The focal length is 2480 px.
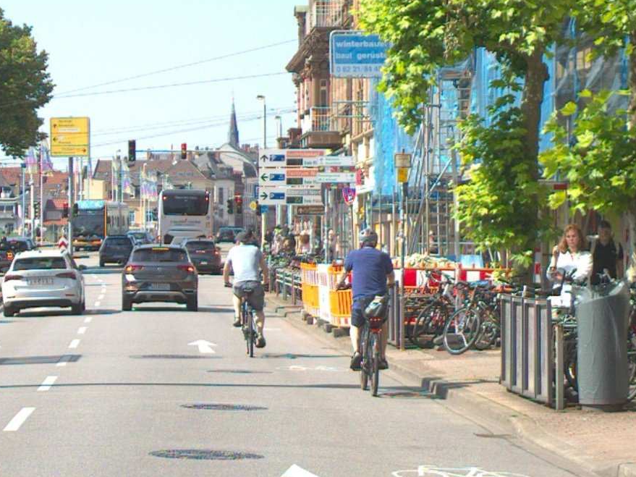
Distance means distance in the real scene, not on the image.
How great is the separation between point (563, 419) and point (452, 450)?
2354 millimetres

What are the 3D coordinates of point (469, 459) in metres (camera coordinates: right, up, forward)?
(1.15, -1.67, 18.87)

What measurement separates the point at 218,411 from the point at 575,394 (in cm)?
326

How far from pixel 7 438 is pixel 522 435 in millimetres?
4586

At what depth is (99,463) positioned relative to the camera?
57.4 feet

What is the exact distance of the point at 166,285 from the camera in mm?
56570

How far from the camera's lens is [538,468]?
18.2m

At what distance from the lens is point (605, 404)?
22.0 meters

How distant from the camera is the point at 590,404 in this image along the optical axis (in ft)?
75.6

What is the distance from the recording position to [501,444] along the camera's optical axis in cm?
2041

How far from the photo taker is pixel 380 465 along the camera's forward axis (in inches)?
702

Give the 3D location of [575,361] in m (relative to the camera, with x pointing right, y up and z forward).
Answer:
(2.32, -1.11, 22.49)

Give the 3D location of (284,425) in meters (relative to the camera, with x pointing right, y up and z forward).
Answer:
(-0.29, -1.59, 21.29)

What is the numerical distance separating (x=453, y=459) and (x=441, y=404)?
20.5 ft

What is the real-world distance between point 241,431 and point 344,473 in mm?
3230

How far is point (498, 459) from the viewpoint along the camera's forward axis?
747 inches

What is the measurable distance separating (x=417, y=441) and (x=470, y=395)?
590cm

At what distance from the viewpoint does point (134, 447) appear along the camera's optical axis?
61.6 ft
